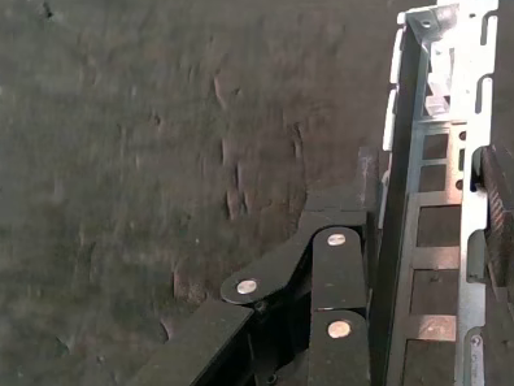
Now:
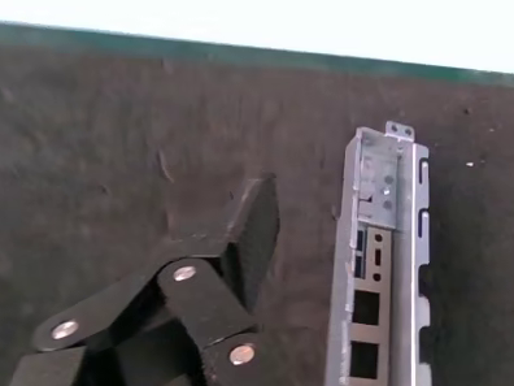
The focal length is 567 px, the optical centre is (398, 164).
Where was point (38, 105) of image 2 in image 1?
[89, 28]
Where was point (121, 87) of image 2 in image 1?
[174, 8]
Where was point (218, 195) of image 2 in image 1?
[275, 124]
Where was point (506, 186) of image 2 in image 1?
out of view
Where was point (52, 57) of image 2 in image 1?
out of view
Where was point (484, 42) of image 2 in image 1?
out of view
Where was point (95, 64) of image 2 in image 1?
out of view
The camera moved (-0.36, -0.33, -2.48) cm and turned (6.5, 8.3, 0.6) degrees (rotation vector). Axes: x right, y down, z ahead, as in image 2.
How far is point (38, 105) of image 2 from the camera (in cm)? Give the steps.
In image 1: (89, 28)
Lens distortion: small
Corrected for the turn = (89, 28) rotated by (-6.5, -8.3, -0.6) degrees = (-20, 89)
Parallax in x = -20 - 38 = -58 px
Pixels from centre = -20 - 398 = -418 px
Depth = (focal length * move right - pixels from centre * move ahead) / parallax = (567 * (-0.36) - (-418) * (-2.48)) / (-58) = (-204.12 - 1036.64) / (-58) = -1240.76 / (-58) = 21.4 cm
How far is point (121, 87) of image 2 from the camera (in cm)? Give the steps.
In image 1: (174, 8)
Lens distortion: small
Corrected for the turn = (174, 8) rotated by (-6.5, -8.3, -0.6) degrees = (78, 70)
Parallax in x = 78 - 121 = -43 px
Pixels from centre = 78 - 398 = -320 px
Depth = (focal length * move right - pixels from centre * move ahead) / parallax = (567 * (-0.36) - (-320) * (-2.48)) / (-43) = (-204.12 - 793.6) / (-43) = -997.72 / (-43) = 23.2 cm
